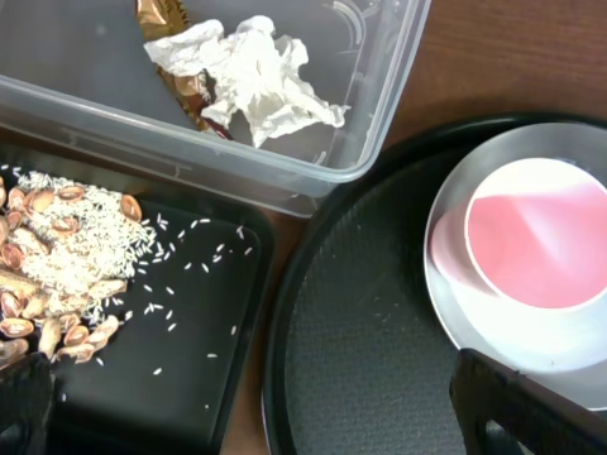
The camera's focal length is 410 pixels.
<question>To get the tool pointing straight at the napkin at (x=262, y=76), which way do I go and by how much? Report lengths in cm.</question>
<answer>0.4 right and 4.3 up</answer>
<question>With respect to the gripper, is the black rectangular tray at (x=194, y=341) located on the left or on the right?</question>
<answer>left</answer>
<question>What's the approach-axis offset to the napkin at (x=262, y=76) from the fingertips? Report lengths in cm.</question>
<answer>21.5</answer>
<question>How far should the end effector advance along its axis to be level with the black rectangular tray at (x=194, y=341)? Report lengths in cm.</question>
<answer>15.2</answer>
